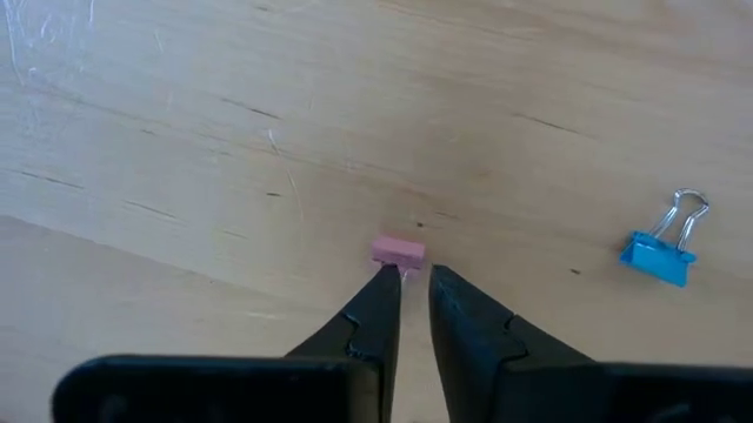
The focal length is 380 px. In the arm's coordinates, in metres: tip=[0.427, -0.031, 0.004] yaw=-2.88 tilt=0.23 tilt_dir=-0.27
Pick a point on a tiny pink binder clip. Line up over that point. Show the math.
Tiny pink binder clip: at (399, 249)
Spot straight below the gripper: (418, 270)
Error right in the image ~ -0.005 m
Error up in the image ~ 0.007 m
Image right, in the arm's axes = (cos(yaw), sin(yaw)) = (cos(-2.88), sin(-2.88)) = (-0.966, -0.259)
Image up, in the arm's axes = (-sin(yaw), cos(yaw)) = (0.259, -0.966)
Move = error right * image right + error up * image up = -0.005 * (-0.966, -0.259) + 0.007 * (0.259, -0.966) = (0.007, -0.005) m
New position = tip + move = (0.427, -0.031) + (0.007, -0.005) = (0.434, -0.036) m
Length of the move = sqrt(0.007**2 + (-0.005)**2) = 0.009 m
Lined up before the move (within 0.02 m)? 0.009 < 0.02, so yes
